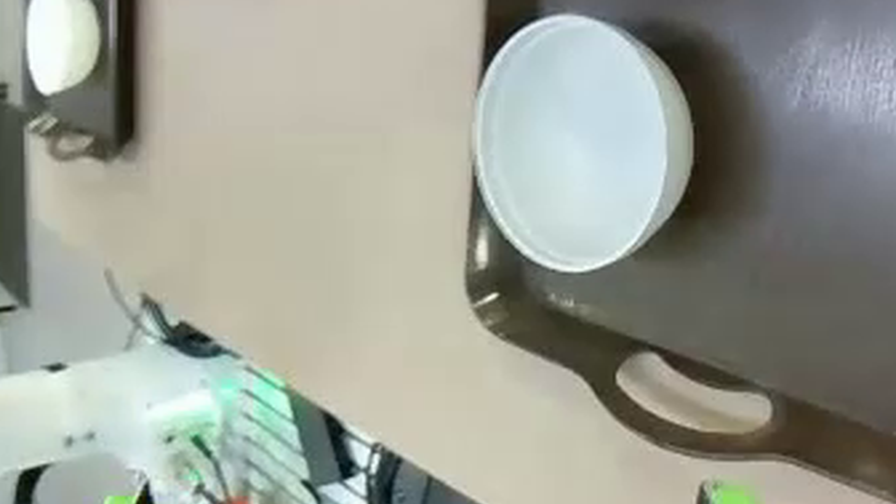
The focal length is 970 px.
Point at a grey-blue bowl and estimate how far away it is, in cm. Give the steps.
Pixel: (582, 145)
Edges: (582, 17), (582, 273)
Size in pixels = 273 - 17 = 256 px
Real size ≈ 11.2 cm
Distance from the camera = focal length × real size / size in pixels = 970 × 11.2 / 256 = 42.4 cm
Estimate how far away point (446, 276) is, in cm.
58.0
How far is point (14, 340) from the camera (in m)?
4.597
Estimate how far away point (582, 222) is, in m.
0.436
